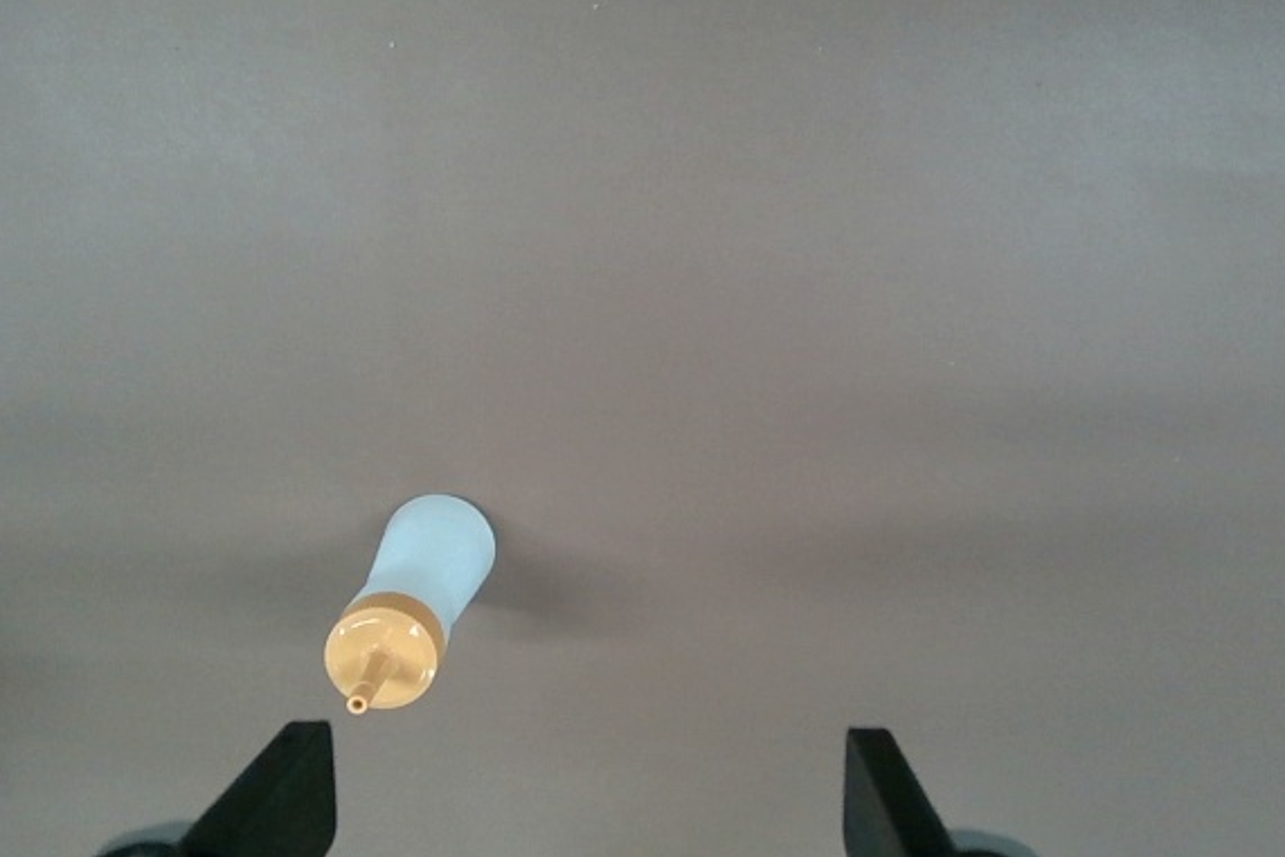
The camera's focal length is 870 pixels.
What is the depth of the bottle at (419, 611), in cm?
44.8
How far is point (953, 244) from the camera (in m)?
0.53
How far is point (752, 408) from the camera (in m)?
0.55
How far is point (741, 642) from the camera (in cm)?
58.2
